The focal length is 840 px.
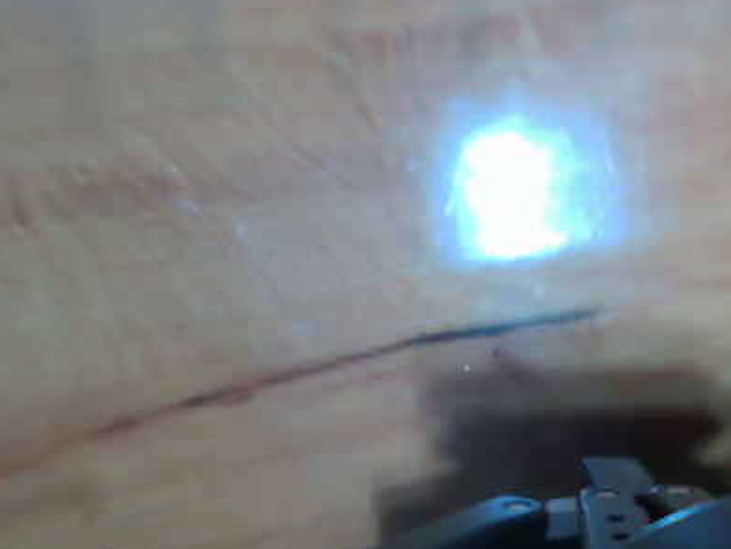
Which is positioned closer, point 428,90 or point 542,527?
point 542,527

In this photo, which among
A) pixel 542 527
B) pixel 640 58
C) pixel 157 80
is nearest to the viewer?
pixel 542 527

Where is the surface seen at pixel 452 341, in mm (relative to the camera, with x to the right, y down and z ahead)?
(30, 23, 287)

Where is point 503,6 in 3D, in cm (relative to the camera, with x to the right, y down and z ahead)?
(4.6, -9.1, 28.3)

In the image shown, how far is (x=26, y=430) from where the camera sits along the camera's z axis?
0.309m

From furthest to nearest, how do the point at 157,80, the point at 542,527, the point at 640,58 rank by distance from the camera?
1. the point at 157,80
2. the point at 640,58
3. the point at 542,527

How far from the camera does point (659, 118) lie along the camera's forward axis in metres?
0.275

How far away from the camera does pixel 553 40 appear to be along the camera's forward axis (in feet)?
0.920

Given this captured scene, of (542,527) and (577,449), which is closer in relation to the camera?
(542,527)

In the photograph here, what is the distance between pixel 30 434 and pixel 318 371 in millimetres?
103

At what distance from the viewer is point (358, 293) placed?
0.291 metres

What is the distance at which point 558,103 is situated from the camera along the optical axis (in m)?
0.280

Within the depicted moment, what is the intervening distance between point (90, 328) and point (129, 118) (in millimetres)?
74

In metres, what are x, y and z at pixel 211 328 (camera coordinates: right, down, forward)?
(-0.053, 0.019, 0.299)

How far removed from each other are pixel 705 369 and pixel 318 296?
0.134 meters

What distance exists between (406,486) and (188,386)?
8.3 cm

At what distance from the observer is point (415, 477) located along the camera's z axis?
28.9 centimetres

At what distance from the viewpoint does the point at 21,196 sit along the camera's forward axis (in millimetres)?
308

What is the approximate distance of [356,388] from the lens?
292 mm

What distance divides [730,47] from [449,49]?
94 millimetres

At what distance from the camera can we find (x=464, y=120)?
0.285 meters

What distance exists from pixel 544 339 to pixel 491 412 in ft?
0.101

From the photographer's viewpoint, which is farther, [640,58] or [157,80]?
[157,80]
